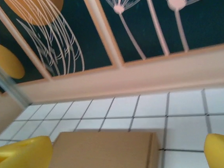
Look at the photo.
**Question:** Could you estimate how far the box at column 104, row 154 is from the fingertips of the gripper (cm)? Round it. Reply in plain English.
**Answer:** Roughly 28cm.

